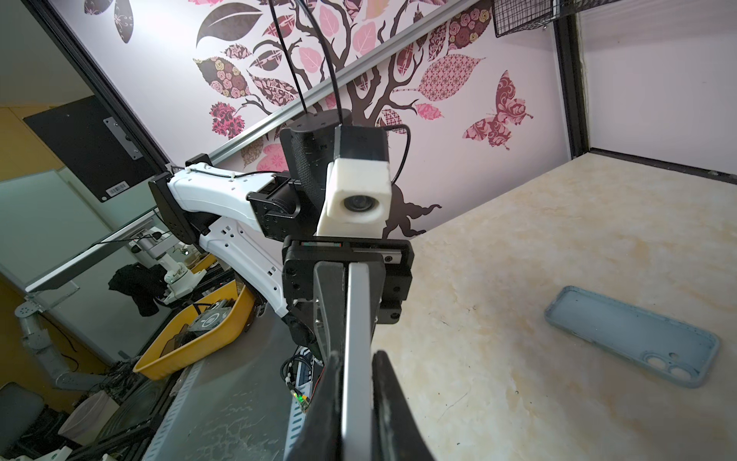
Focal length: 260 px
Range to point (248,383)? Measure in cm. Looks like 58.4 cm.
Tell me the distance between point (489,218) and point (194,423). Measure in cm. Best guess: 81.3 cm.
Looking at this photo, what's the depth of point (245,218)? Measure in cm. Somewhere near 34.1 cm.
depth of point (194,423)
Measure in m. The depth is 0.566 m.
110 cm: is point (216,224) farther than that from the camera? no
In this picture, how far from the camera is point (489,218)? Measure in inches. Looks like 25.5 in.
